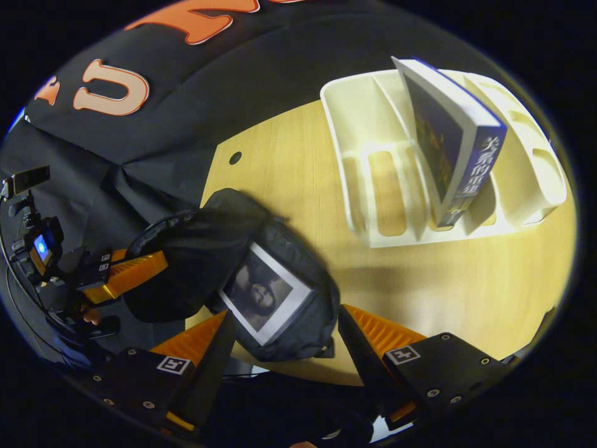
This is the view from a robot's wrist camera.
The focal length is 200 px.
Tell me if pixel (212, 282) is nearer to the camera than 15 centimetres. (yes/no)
No

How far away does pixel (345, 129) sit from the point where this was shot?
27.7 centimetres

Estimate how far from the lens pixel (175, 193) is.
86.7 centimetres

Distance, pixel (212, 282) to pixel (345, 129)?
37.9 centimetres

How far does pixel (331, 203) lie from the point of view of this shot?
37.4 centimetres

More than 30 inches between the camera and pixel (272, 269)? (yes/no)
No

